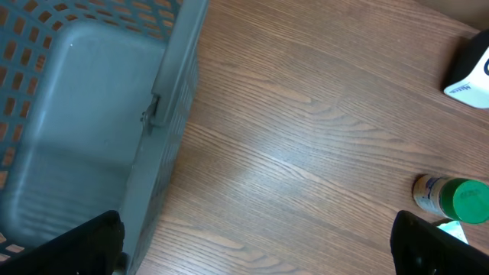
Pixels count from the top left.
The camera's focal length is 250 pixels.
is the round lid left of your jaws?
Nope
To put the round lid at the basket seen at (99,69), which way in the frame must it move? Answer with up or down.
Up
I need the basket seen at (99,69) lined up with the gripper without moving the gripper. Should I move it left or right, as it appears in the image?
Right
